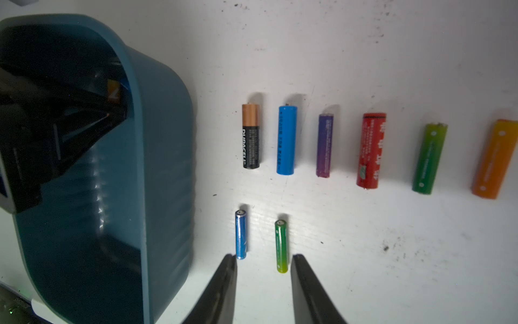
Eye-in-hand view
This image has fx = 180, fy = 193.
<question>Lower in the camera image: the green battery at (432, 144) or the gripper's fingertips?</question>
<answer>The gripper's fingertips</answer>
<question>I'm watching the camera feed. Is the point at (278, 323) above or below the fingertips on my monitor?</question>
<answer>Below</answer>
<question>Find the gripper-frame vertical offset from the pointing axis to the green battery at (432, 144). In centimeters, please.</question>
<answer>4.6 cm up</answer>
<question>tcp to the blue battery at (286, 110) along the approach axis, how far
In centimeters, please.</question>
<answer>6.9 cm</answer>
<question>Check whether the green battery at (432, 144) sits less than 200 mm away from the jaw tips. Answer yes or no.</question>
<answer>Yes</answer>
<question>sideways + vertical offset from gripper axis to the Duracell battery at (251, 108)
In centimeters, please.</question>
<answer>0.7 cm to the left and 6.0 cm up</answer>
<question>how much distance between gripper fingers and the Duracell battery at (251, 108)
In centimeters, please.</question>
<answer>9.9 cm</answer>
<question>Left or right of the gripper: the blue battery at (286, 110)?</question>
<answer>Right</answer>
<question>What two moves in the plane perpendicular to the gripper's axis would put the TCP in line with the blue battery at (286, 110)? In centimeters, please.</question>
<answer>1.9 cm to the right and 6.0 cm up</answer>
